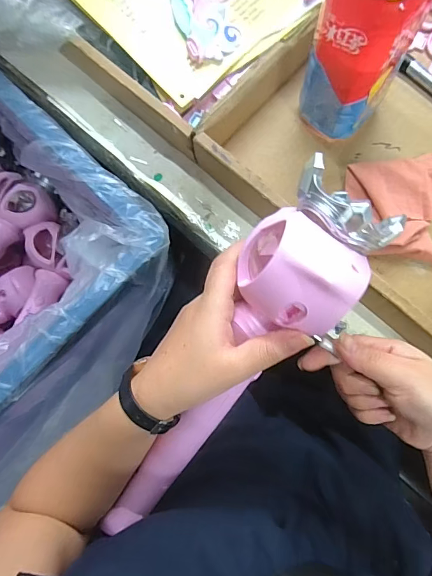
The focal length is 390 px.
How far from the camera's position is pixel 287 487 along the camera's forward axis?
1.247 ft

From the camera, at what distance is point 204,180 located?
0.459m

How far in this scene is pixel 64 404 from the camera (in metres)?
0.499

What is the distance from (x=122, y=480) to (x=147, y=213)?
0.872ft

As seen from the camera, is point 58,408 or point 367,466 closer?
point 367,466

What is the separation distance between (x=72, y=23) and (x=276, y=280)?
383 mm

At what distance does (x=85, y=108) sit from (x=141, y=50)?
0.094 m

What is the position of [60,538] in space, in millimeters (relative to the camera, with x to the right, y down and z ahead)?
(-120, 194, 297)

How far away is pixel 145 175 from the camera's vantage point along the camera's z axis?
46.8 cm

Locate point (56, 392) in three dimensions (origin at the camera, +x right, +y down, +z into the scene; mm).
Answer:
(-194, 129, 485)

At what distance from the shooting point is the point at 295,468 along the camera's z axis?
40.4 centimetres

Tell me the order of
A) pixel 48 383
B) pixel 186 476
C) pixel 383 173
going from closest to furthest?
pixel 186 476 < pixel 383 173 < pixel 48 383

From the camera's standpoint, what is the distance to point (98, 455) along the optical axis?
0.295 m

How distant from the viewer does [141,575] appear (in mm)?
212

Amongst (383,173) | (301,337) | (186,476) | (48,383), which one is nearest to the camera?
(301,337)

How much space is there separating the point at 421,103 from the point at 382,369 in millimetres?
357

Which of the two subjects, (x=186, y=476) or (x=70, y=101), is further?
(x=70, y=101)

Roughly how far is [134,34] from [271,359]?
1.254ft

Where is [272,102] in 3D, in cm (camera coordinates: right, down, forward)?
(6.7, -21.6, 47.6)

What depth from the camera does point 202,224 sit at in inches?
17.57

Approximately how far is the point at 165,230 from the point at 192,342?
0.639ft

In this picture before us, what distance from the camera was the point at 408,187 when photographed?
42.0 centimetres

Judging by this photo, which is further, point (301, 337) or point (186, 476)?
point (186, 476)
